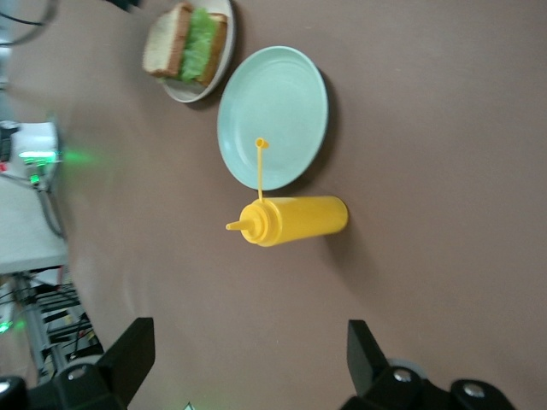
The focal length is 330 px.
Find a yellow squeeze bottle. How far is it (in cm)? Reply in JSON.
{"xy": [270, 221], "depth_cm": 29.5}
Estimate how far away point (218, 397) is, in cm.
58.6
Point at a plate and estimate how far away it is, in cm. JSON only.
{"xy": [274, 100], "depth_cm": 47.7}
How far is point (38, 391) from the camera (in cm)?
10.4
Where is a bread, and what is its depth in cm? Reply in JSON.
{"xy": [166, 42], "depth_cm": 54.4}
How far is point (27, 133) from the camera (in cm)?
101.3
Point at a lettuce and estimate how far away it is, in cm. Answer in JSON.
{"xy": [197, 55], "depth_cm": 53.4}
